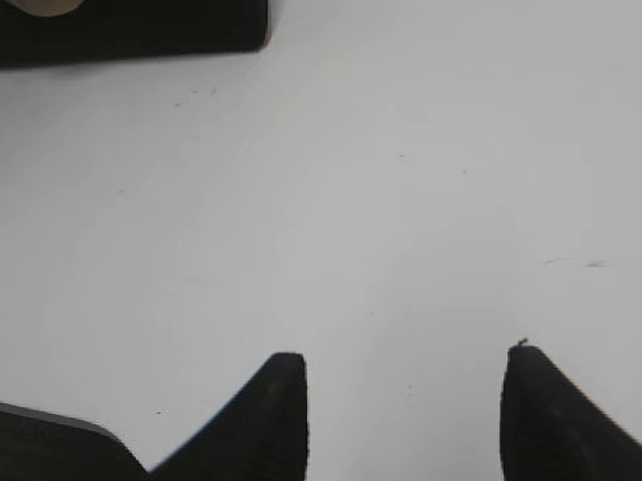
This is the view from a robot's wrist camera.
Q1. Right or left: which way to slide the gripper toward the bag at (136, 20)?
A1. Should be left.

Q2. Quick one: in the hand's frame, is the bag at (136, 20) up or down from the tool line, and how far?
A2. The gripper should go 4.3 cm up.

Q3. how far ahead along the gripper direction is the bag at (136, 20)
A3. 36.6 cm along the approach axis.

